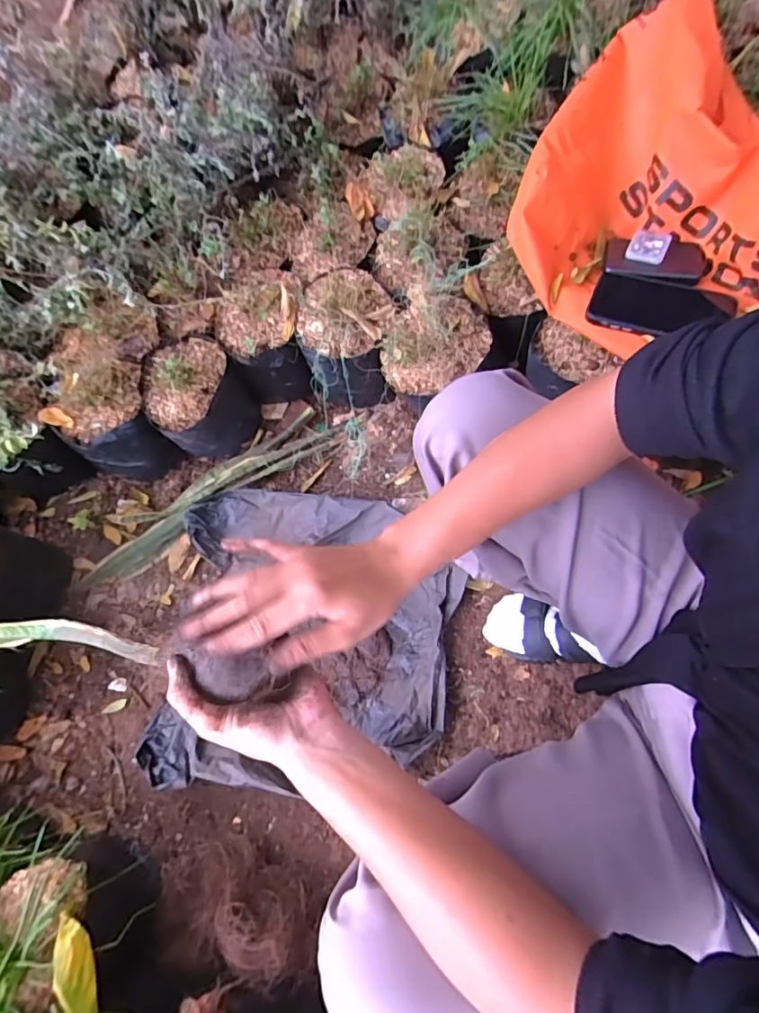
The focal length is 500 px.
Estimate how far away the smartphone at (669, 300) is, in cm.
57.8
